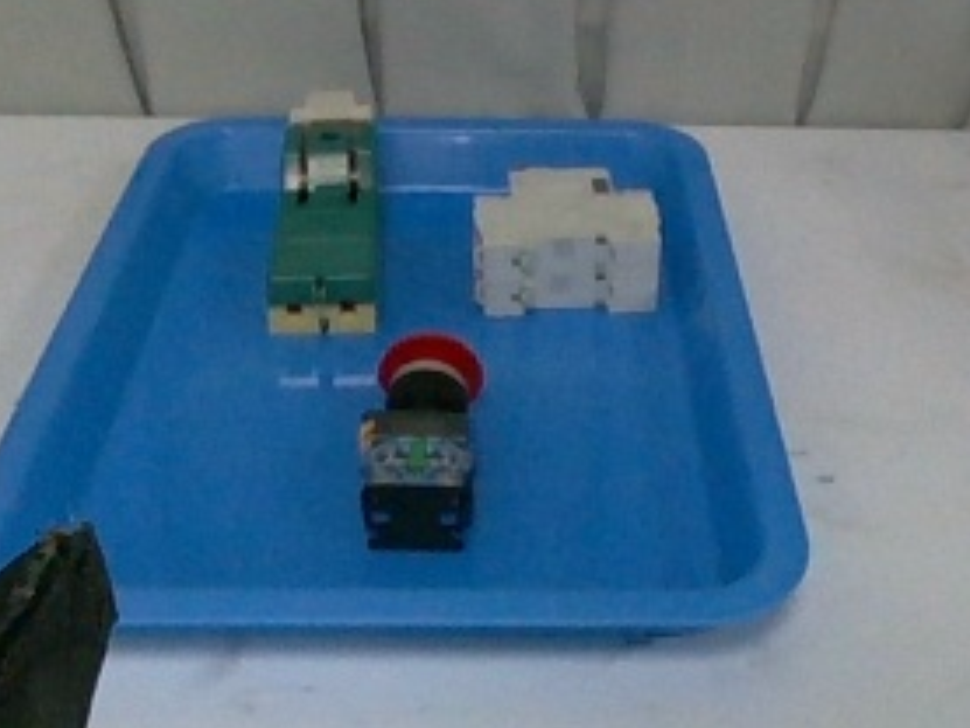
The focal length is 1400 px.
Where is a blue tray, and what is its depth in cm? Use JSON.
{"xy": [180, 425], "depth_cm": 52.9}
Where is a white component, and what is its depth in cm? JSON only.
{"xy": [569, 239], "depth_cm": 58.0}
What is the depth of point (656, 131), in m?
0.673
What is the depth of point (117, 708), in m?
0.418
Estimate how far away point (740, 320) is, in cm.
53.7
